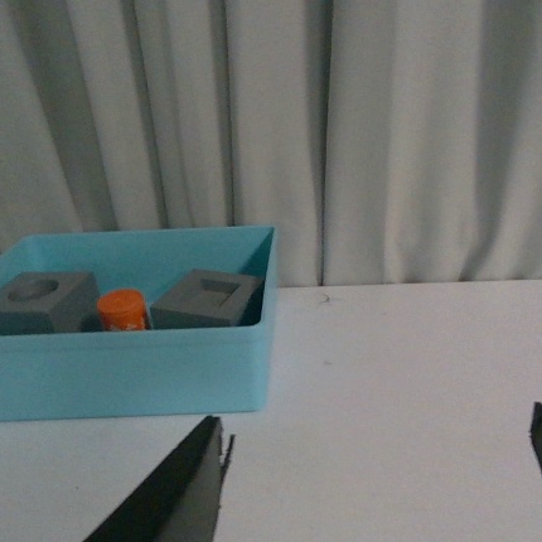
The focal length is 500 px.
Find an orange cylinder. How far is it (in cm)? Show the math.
Position in the image: (122, 308)
Endpoints: (99, 312), (145, 308)
Span in the image = sqrt((145 - 99)^2 + (312 - 308)^2) = 46 px
Physical span: about 4.4 cm
Distance = focal length * physical span / span in the image = 500 * 4.4 / 46 = 47.8 cm
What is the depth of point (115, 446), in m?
0.453
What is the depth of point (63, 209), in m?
0.629
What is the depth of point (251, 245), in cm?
63.3
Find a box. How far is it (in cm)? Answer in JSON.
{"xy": [198, 371], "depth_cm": 45.2}
